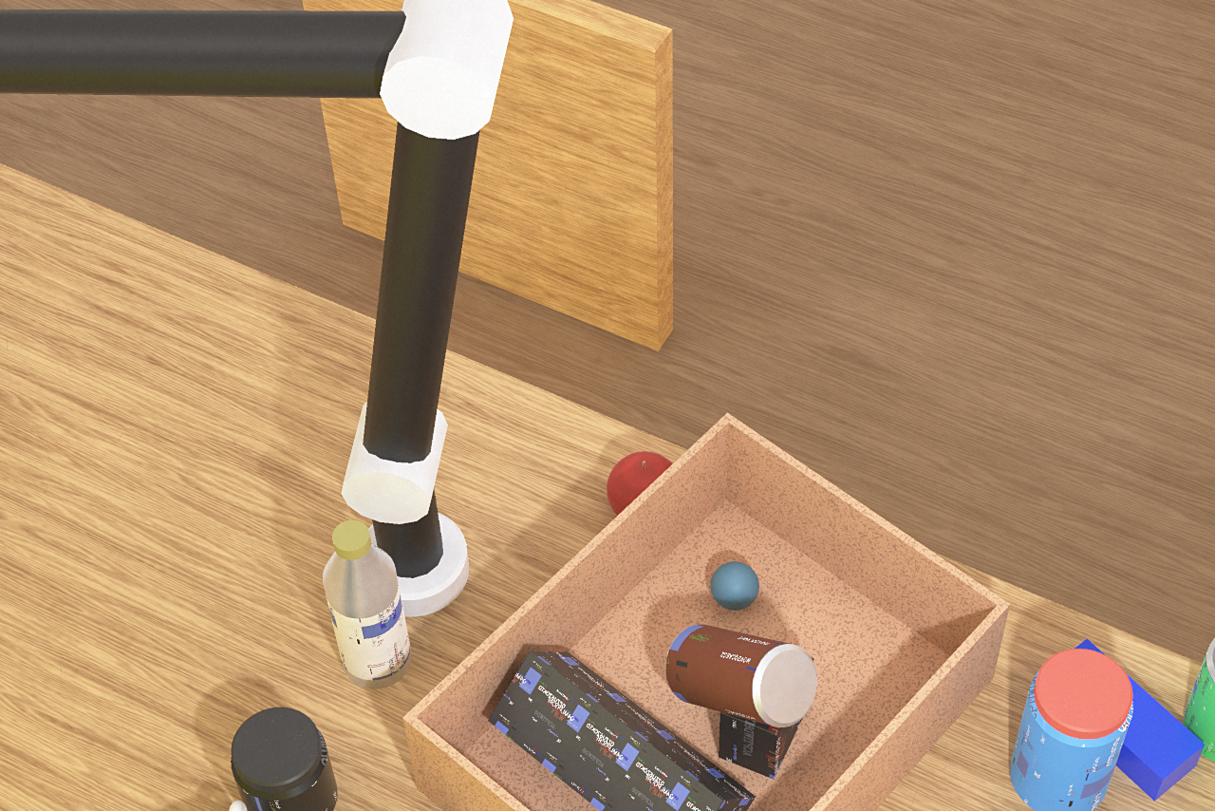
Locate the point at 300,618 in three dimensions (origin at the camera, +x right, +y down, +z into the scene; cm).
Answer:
(-27.1, 18.8, 191.0)

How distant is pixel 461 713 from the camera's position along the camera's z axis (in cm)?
177.5

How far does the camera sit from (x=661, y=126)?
2873mm

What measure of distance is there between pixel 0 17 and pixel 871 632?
89.4 centimetres

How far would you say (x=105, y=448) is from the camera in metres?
2.03

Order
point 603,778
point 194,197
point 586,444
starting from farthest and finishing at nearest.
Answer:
point 194,197 → point 586,444 → point 603,778

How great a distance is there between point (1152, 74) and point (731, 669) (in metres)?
2.16

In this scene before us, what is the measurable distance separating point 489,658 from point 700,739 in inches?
7.93

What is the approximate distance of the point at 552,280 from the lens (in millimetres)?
3231

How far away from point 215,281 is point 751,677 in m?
0.76

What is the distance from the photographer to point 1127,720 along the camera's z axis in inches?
66.23

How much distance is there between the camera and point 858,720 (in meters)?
1.83

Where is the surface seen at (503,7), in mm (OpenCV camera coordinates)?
(-68, -262, 1423)

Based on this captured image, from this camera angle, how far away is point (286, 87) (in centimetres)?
142.9

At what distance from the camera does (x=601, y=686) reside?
5.872 feet

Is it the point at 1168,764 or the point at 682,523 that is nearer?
the point at 1168,764

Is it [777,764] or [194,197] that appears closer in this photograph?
[777,764]
